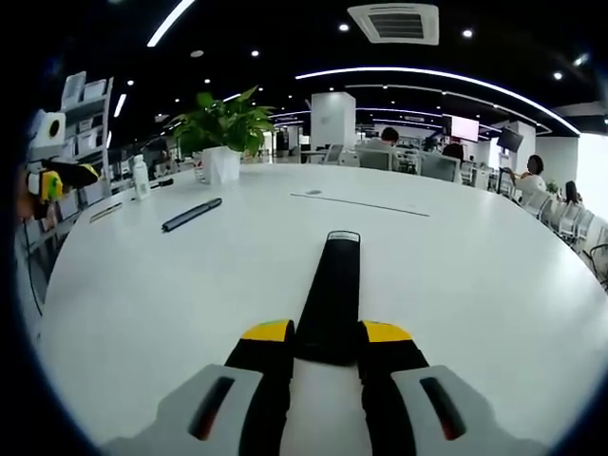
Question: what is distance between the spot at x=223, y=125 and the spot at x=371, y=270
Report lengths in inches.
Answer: 21.7 inches

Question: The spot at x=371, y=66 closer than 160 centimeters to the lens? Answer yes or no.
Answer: no

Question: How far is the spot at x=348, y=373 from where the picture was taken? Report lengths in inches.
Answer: That's 3.5 inches.

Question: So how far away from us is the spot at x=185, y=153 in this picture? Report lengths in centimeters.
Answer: About 54.3 centimeters from the camera.

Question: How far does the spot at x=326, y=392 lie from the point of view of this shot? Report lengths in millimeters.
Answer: The depth is 79 millimeters.

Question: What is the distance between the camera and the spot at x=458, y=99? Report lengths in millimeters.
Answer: It's roughly 3659 millimeters from the lens.

